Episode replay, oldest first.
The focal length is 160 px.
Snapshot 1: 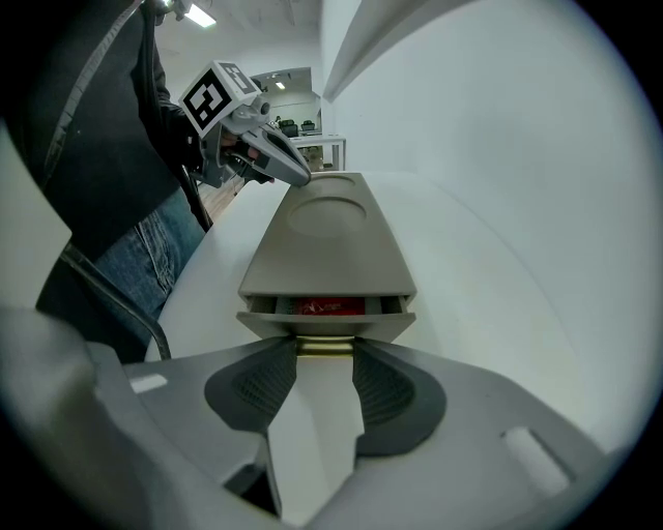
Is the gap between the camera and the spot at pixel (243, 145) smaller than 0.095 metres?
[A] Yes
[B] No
[B] No
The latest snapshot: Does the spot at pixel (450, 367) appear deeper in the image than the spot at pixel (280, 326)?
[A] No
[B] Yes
[A] No
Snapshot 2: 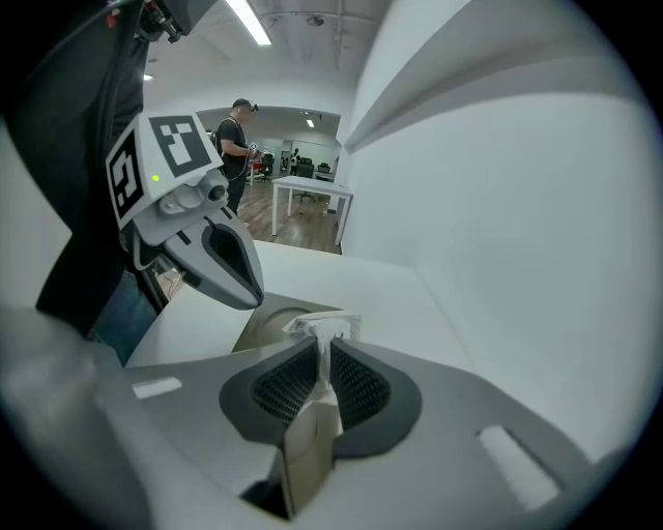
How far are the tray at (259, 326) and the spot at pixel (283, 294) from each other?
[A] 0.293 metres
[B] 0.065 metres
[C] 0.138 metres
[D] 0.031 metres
[C] 0.138 metres
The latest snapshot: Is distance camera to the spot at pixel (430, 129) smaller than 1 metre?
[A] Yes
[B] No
[A] Yes
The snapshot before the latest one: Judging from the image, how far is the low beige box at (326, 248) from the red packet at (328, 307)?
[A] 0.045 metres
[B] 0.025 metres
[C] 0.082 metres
[A] 0.045 metres
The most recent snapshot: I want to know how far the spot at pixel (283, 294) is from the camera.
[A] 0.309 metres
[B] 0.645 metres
[A] 0.309 metres
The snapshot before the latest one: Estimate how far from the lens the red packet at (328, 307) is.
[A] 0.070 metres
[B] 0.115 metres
[B] 0.115 metres
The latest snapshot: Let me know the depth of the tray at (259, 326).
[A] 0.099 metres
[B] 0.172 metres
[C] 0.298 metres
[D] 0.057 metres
[B] 0.172 metres
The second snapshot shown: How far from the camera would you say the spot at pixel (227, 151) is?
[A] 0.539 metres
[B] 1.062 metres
[B] 1.062 metres
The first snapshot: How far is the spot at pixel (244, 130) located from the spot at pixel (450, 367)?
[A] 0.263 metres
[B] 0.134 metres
[A] 0.263 metres
